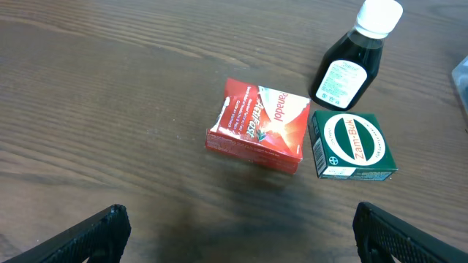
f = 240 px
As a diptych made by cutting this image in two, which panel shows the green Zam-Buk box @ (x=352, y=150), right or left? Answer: right
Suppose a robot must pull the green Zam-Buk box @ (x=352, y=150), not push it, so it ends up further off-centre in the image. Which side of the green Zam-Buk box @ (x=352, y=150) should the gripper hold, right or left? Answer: right
